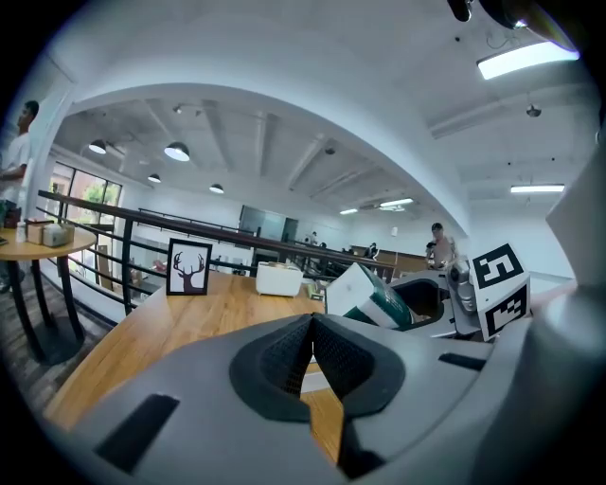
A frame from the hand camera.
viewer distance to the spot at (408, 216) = 4.61 m
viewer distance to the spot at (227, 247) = 5.25 m
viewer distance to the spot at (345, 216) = 6.20 m
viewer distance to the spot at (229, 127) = 2.95 m
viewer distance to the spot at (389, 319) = 0.13 m
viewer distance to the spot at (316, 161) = 3.96 m
